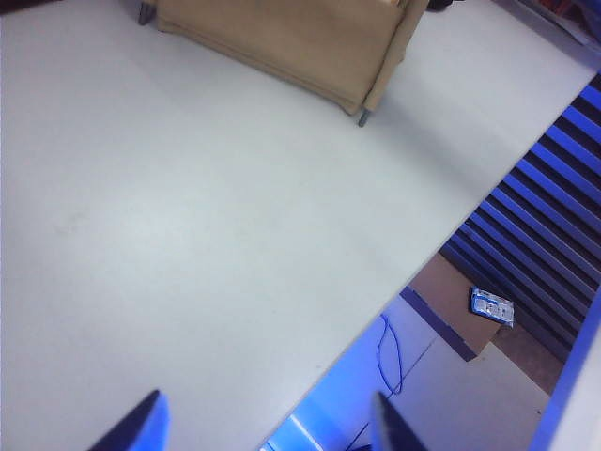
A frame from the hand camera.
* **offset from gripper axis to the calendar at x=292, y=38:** 0.5 centimeters left, 4.9 centimeters up.
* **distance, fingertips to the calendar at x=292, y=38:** 27.6 centimeters.
